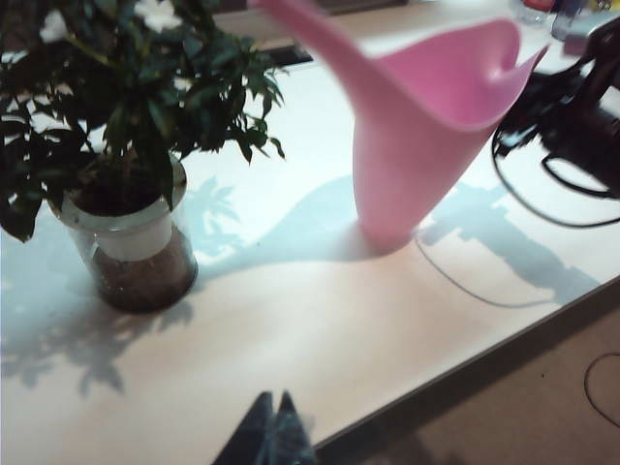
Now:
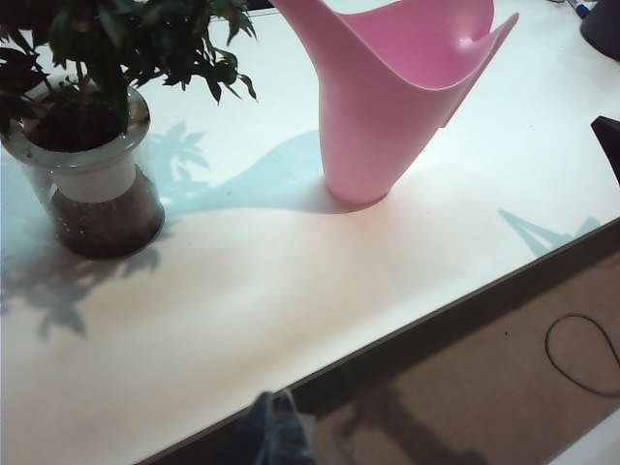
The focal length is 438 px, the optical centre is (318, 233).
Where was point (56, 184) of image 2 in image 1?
[98, 243]
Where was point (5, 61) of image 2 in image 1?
[59, 140]
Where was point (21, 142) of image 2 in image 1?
[69, 209]
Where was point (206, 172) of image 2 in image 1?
[237, 225]
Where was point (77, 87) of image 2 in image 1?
[121, 158]
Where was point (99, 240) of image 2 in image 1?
[137, 296]
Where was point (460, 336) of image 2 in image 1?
[495, 379]
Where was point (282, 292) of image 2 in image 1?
[312, 343]
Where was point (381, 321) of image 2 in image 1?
[413, 372]
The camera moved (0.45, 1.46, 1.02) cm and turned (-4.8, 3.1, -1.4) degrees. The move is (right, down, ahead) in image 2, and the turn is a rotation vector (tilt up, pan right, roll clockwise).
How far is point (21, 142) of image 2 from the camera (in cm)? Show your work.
Same point in image 1: (69, 209)
Lens distortion: small
Corrected for the turn = (69, 209) rotated by (4.8, -3.1, 1.4) degrees = (35, 164)
Parallax in y = 164 - 142 = 22 px
Pixels from centre = 164 - 233 = -69 px
Depth = (focal length * move down - pixels from centre * move ahead) / parallax = (438 * 1.46 - (-69) * 1.02) / 22 = (639.48 - (-70.38)) / 22 = 709.86 / 22 = 32.3 cm
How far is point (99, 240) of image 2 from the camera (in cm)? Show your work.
Same point in image 1: (137, 296)
Lens distortion: small
Corrected for the turn = (137, 296) rotated by (4.8, -3.1, 1.4) degrees = (109, 255)
Parallax in y = 255 - 240 = 15 px
Pixels from centre = 255 - 233 = 22 px
Depth = (focal length * move down - pixels from centre * move ahead) / parallax = (438 * 1.46 - 22 * 1.02) / 15 = (639.48 - 22.44) / 15 = 617.04 / 15 = 41.1 cm
